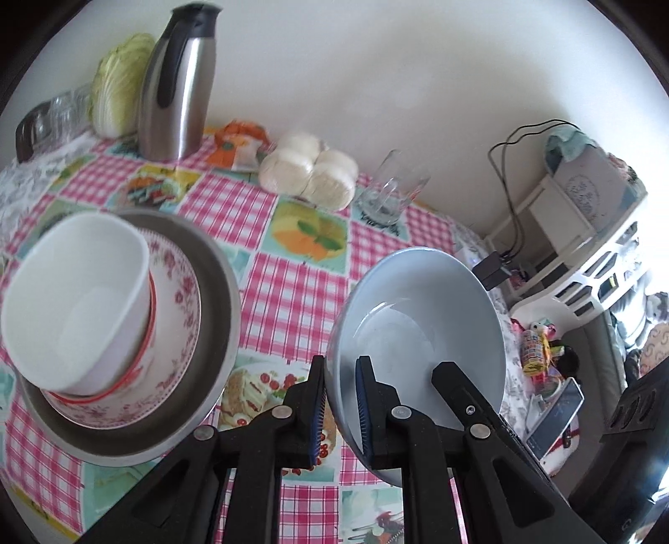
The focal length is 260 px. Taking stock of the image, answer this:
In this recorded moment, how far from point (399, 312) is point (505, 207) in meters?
0.668

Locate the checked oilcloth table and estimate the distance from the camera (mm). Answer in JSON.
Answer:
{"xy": [293, 293], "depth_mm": 294}

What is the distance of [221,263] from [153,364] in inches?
4.16

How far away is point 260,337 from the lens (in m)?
0.250

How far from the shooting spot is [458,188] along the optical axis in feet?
1.861

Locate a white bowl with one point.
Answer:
[75, 301]

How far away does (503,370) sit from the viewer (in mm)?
134

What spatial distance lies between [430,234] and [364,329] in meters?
0.424

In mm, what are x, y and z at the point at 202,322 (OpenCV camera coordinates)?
(-104, 21, 176)

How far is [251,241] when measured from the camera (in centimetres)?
30.7

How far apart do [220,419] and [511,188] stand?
2.530 feet

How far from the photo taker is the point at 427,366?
0.154 metres

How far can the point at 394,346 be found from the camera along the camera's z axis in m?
0.150

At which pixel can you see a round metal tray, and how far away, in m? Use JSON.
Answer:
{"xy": [218, 285], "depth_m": 0.197}

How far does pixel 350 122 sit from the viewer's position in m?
0.452

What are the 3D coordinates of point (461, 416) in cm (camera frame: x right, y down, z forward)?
(6.8, 6.7, 11.9)

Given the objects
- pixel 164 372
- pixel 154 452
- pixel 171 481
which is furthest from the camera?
pixel 164 372

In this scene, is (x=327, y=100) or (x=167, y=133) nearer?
(x=167, y=133)

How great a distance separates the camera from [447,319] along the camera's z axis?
0.157 meters

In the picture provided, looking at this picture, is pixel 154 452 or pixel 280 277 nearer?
pixel 154 452

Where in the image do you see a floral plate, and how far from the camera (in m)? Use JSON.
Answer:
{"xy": [180, 301], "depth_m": 0.191}
